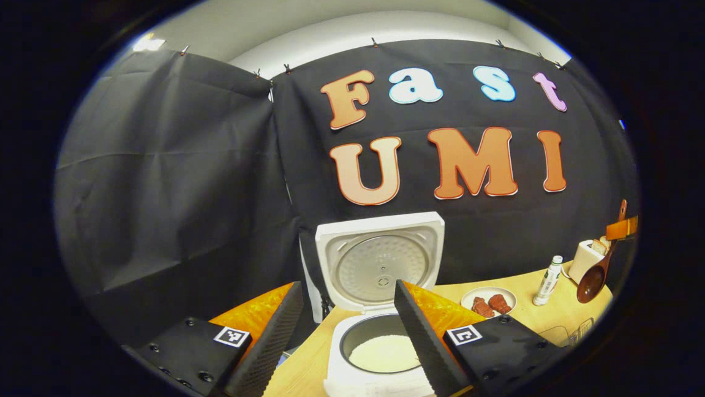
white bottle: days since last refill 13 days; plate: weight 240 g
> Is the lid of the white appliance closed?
No, it's open
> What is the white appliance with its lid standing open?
A rice cooker
> What's the straight distance from the spot at 438,225 over to the rice cooker at 378,350?
0.364 m
> If I'm looking through this camera, how far away is the rice cooker at 378,350?
0.326 m
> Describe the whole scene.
A gripper with two black and orange fingers reaches toward an open white rice cooker on a light wooden table. To the right are a plate of reddish-brown food, a white bottle and some other kitchen items. Behind the table hangs a black cloth with large letters spelling "Fast UMI".
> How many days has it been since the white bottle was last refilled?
13 days
